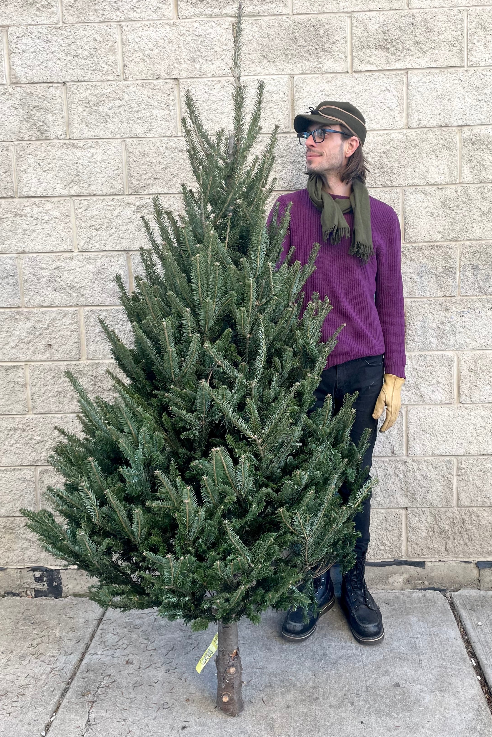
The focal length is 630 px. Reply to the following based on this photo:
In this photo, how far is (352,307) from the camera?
113 inches

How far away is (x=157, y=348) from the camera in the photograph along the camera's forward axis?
2.19 meters

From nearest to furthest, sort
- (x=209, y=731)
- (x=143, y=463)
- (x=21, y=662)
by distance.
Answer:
1. (x=143, y=463)
2. (x=209, y=731)
3. (x=21, y=662)

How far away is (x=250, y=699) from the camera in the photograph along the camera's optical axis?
2.58 meters

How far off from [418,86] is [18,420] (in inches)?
109

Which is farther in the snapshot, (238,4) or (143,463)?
(238,4)

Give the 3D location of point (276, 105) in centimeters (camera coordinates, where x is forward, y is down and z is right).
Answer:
(322, -136, 16)

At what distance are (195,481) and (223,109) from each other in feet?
6.79

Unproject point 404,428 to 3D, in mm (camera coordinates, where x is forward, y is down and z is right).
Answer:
(3399, 327, 862)

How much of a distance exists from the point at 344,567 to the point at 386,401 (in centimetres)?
90

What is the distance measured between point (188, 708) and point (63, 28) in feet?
10.7

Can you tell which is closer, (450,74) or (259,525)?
(259,525)

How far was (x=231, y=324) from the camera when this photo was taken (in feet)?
7.09

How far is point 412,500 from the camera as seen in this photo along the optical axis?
345 centimetres

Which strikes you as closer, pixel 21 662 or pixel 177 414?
pixel 177 414

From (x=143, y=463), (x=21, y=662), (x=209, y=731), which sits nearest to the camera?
(x=143, y=463)

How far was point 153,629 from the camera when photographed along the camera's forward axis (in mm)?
3112

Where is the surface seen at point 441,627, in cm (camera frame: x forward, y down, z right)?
(307, 127, 96)

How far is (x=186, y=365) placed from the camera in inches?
79.5

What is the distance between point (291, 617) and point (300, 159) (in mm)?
2300

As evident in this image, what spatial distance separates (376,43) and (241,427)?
2.30m

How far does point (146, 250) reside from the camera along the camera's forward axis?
2373 millimetres

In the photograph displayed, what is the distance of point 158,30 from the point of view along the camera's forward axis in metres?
3.19
